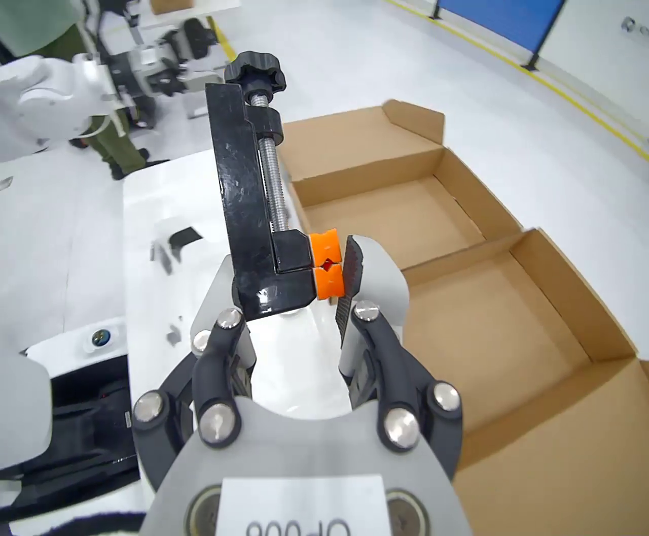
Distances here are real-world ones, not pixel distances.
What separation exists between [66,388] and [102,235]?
951 mm

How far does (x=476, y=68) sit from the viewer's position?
1792 mm

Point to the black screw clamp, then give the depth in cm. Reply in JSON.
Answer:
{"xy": [242, 202], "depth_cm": 11.5}

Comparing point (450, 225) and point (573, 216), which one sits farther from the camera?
point (573, 216)

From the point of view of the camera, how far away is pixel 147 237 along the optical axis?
1.480 ft

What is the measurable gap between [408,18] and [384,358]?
3532mm

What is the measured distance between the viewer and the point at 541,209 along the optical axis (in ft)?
3.692

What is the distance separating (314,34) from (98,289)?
2.799 metres

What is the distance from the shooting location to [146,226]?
465 mm

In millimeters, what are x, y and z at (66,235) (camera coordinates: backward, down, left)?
(-1303, -133, 1413)

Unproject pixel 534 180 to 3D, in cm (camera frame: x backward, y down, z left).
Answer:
(-121.2, -41.7, -115.5)

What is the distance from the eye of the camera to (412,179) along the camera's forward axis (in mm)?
500

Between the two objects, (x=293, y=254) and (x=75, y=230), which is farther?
(x=75, y=230)

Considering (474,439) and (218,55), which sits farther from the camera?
(218,55)

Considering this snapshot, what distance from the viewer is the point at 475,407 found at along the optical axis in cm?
29.8

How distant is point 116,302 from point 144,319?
37.89 inches

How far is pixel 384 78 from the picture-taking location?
1770 mm

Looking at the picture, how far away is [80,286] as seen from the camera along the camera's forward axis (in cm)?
113.8
